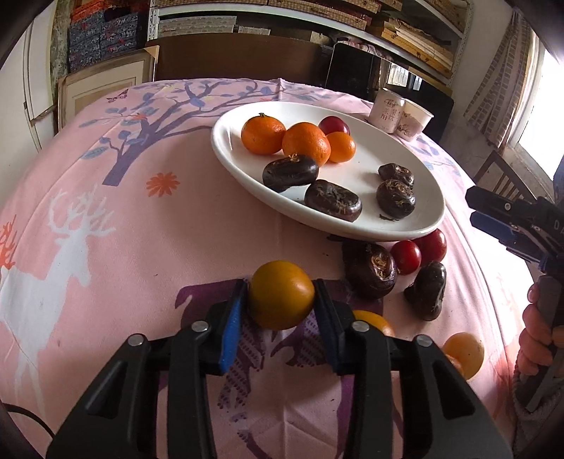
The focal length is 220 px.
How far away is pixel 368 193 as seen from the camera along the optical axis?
8.02 inches

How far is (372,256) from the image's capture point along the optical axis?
0.458ft

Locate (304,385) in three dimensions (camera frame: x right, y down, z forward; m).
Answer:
(0.014, 0.085, 0.099)

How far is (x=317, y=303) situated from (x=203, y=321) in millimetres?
55

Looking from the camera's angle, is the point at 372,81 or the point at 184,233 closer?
the point at 184,233

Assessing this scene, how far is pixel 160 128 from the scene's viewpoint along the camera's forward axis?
0.776 ft

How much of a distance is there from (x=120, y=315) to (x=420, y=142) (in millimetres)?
579

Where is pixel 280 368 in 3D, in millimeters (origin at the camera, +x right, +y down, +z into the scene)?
(1, 76, 104)

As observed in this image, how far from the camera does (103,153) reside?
0.188m

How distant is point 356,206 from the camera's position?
0.476ft

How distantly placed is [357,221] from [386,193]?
0.045 m

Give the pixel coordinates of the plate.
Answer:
(416, 226)

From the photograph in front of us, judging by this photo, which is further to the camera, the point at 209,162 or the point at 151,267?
the point at 209,162

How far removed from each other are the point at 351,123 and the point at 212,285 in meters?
0.299

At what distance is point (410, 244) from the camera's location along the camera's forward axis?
146 mm

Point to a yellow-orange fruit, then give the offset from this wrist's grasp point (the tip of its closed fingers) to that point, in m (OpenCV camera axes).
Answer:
[281, 295], offset (0.001, -0.005, -0.032)

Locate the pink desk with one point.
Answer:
[141,230]

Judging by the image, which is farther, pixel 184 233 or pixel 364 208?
pixel 364 208

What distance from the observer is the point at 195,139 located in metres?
0.224

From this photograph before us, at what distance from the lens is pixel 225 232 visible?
154 millimetres
